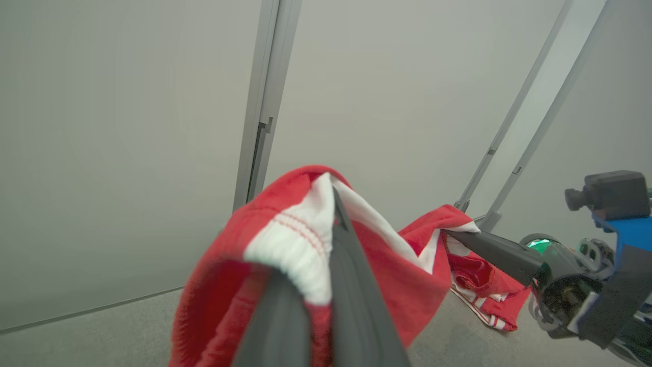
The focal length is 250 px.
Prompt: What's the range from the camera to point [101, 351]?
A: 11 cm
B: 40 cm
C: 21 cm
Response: C: 21 cm

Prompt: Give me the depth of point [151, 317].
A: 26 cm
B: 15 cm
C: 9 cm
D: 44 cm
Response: A: 26 cm

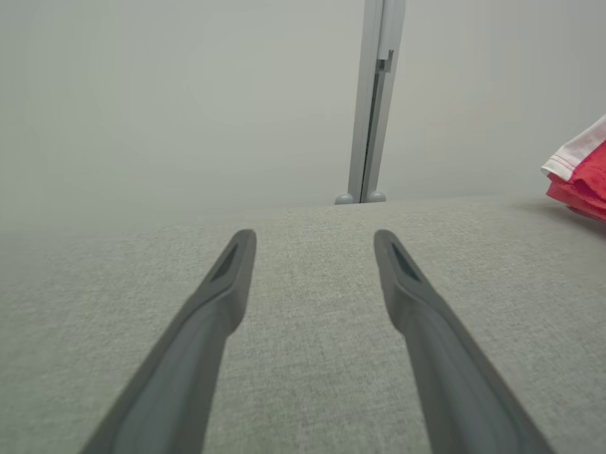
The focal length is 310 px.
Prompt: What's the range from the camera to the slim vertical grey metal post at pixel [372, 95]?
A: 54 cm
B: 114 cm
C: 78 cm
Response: A: 54 cm

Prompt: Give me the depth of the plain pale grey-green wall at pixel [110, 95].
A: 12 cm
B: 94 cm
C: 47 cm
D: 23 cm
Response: C: 47 cm

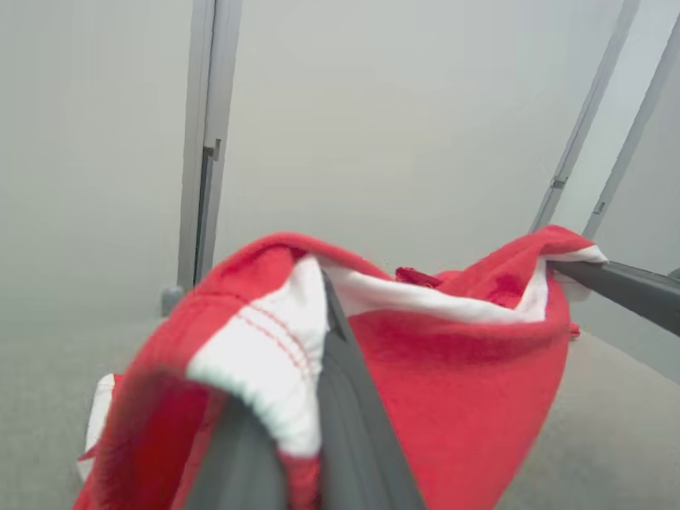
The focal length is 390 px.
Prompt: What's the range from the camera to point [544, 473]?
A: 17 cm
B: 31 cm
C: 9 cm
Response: B: 31 cm

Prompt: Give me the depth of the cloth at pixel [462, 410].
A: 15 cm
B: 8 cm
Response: A: 15 cm

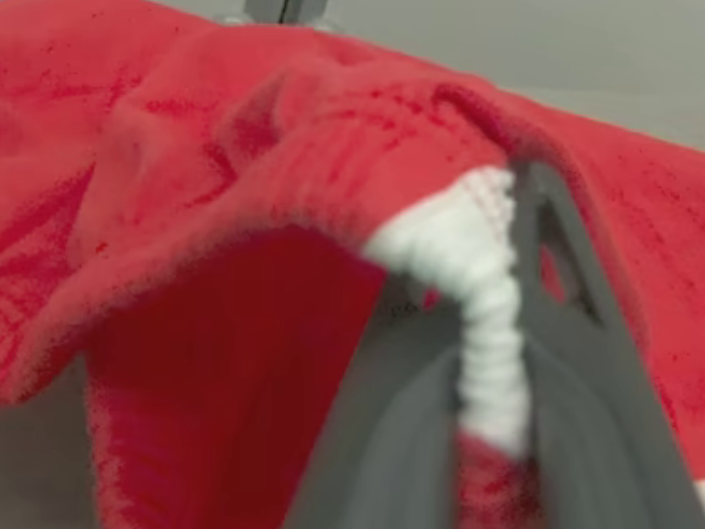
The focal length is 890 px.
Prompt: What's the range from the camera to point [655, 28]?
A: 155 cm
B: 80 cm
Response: B: 80 cm

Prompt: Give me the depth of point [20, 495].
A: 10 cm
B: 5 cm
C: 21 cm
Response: C: 21 cm

